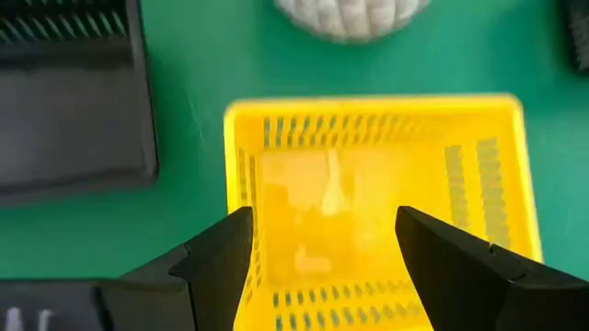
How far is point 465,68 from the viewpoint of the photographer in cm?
22.3

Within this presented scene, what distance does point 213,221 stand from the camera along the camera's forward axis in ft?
0.649

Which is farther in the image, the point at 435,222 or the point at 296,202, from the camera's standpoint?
the point at 296,202

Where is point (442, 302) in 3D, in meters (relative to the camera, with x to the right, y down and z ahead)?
(0.039, 0.036, 0.078)

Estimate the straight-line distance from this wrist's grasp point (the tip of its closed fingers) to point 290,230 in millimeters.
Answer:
94

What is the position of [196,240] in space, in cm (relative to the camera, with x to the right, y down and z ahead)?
(-2.5, 1.9, 7.5)

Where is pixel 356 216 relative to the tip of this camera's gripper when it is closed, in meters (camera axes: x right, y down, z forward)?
(0.031, 0.015, 0.094)

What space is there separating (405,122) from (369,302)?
0.115 metres

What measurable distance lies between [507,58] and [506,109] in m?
0.103

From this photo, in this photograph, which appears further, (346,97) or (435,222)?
(346,97)

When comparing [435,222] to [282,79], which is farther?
[282,79]

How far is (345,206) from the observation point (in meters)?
0.204

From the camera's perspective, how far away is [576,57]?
224 millimetres

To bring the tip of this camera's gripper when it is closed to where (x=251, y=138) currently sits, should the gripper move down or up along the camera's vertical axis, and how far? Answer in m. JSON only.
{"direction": "up", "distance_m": 0.036}

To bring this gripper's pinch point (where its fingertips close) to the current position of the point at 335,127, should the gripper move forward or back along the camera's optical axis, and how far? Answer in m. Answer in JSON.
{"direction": "forward", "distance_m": 0.066}

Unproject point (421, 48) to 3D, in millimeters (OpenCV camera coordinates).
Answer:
(95, -90, 222)

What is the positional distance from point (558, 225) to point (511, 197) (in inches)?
3.87

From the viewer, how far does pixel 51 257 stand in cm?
18.8

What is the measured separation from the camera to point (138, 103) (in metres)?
0.199

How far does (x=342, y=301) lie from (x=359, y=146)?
103 millimetres

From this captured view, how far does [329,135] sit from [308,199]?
0.046 meters

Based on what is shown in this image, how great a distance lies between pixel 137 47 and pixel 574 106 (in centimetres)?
31.3

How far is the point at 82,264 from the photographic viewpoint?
189 mm

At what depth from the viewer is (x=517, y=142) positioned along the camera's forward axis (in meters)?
0.155

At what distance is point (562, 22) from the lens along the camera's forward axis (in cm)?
23.3
